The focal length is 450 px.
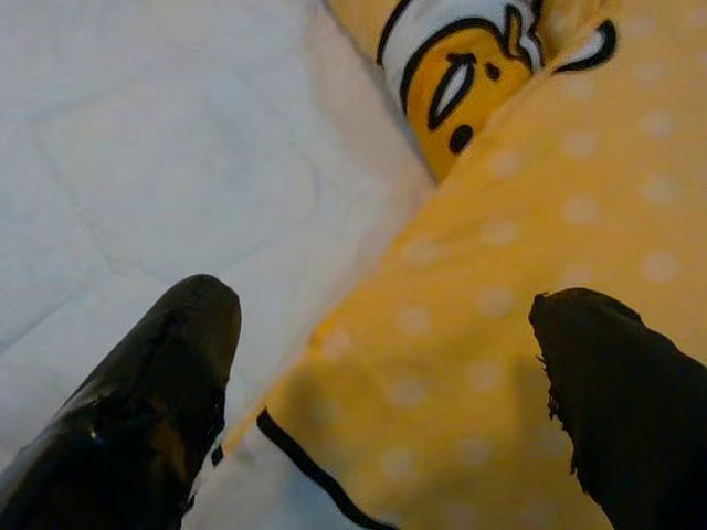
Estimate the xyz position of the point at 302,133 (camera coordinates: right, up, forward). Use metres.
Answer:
(-0.026, 0.066, 0.227)

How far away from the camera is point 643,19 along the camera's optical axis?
18.4cm

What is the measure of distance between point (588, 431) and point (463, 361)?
71 mm

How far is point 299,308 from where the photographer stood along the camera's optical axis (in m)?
0.18

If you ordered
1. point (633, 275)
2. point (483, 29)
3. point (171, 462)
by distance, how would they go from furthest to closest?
point (483, 29)
point (633, 275)
point (171, 462)

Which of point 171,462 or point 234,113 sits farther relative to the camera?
point 234,113

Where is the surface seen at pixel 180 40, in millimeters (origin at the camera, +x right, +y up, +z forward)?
(-97, 125, 252)

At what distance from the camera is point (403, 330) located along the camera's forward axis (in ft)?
0.51

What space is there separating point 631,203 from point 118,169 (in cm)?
21.5

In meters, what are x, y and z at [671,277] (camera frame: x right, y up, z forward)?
(0.104, -0.005, 0.147)

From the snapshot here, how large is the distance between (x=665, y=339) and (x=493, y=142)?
0.349 feet

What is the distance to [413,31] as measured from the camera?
0.639 ft

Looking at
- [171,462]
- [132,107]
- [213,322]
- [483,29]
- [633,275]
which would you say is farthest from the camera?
[132,107]

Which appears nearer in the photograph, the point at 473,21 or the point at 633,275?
the point at 633,275

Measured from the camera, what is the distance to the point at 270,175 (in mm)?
214

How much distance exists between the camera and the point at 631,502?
0.228ft

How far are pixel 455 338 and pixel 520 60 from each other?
0.12 meters

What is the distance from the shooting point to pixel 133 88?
0.764 ft

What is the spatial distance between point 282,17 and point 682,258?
23.9 centimetres

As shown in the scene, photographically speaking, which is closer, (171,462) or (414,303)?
(171,462)

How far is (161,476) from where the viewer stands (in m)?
0.06

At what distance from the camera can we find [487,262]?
0.15 meters

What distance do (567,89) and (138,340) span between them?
17.0cm
